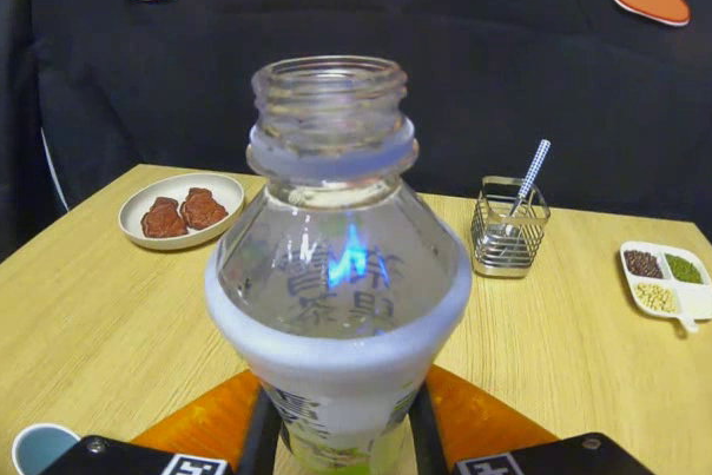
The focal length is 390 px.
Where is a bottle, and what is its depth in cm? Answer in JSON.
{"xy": [340, 274], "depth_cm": 7.5}
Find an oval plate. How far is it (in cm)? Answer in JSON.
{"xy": [177, 185], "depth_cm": 58.6}
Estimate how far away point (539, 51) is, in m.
0.46
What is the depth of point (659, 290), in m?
0.33
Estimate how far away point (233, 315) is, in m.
0.08
